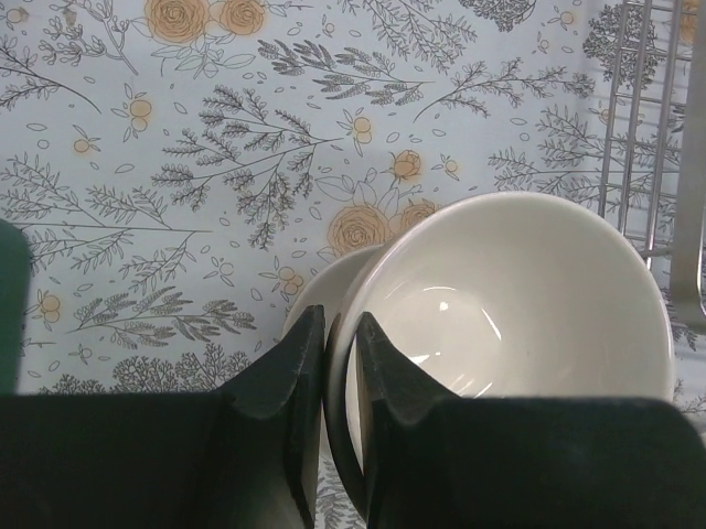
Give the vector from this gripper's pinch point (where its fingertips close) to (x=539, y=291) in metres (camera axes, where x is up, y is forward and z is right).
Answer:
(0.009, 0.018, 0.077)

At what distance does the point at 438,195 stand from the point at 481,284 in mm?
118

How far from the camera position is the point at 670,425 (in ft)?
0.11

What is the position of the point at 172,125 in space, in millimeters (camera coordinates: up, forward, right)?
(89, 268, -107)

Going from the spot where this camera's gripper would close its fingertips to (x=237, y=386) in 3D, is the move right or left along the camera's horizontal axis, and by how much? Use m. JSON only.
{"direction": "left", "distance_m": 0.019}

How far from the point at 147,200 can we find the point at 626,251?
9.83 inches

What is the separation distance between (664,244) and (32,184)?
41.2 cm

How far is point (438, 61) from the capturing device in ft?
0.94

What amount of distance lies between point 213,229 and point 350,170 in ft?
0.31

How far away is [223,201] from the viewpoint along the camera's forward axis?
0.882 ft

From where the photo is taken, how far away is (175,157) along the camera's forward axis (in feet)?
0.88

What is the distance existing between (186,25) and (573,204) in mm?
258

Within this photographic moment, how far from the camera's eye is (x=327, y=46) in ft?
0.91

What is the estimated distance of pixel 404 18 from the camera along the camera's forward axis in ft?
0.93

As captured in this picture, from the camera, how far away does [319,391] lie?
10.7 cm

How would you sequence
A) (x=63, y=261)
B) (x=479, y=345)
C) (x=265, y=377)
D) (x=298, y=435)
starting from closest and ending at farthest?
1. (x=298, y=435)
2. (x=265, y=377)
3. (x=479, y=345)
4. (x=63, y=261)

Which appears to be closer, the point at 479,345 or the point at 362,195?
the point at 479,345

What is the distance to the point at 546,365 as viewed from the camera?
0.576ft

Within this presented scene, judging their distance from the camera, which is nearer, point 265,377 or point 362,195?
point 265,377

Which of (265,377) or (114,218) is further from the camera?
(114,218)

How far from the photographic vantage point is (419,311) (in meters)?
0.18

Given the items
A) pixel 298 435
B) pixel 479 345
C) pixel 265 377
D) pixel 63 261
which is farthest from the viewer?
pixel 63 261

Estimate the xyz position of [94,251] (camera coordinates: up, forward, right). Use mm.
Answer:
(10, 261, -152)

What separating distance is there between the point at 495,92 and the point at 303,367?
0.26 metres

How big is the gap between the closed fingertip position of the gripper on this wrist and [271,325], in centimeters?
12.8

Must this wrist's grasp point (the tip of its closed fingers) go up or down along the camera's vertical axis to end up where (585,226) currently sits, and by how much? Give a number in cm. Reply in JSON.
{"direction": "up", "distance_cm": 3.1}

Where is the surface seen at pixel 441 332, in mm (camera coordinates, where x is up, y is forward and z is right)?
(-27, 183, 41)
